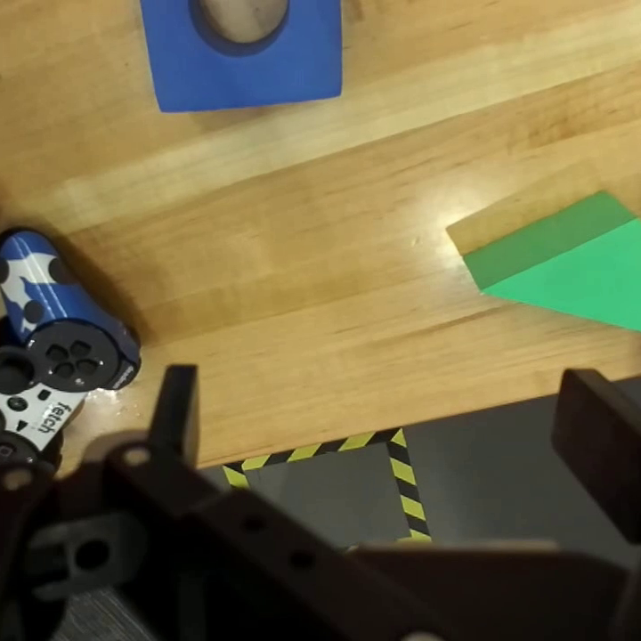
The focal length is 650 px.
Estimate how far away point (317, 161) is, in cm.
31.1
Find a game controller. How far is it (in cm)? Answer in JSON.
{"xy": [62, 346], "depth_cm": 31.9}
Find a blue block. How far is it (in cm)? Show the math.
Location: (249, 76)
Endpoints: (148, 56), (342, 56)
Size in pixels = 342 − 148 = 194 px
Physical size ≈ 7.7 cm
Depth = focal length × physical size ÷ size in pixels = 650 × 7.7 ÷ 194 = 25.8 cm
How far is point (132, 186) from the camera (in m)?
0.32
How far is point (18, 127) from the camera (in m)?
0.31
